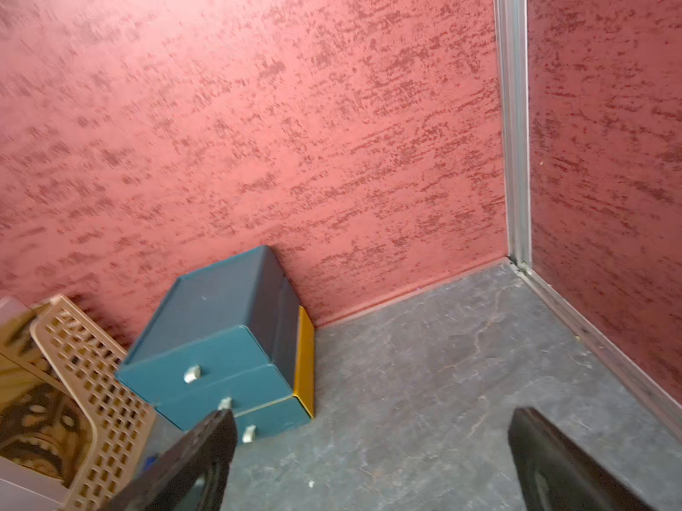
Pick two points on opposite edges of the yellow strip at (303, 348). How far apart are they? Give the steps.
True size ≈ 19.0 cm
Endpoints: (303, 407), (304, 309)
Apparent size = √((304 − 303)² + (407 − 309)²) = 98 px
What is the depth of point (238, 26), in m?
0.413
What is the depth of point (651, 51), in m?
0.300
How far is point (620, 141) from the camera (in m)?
0.363
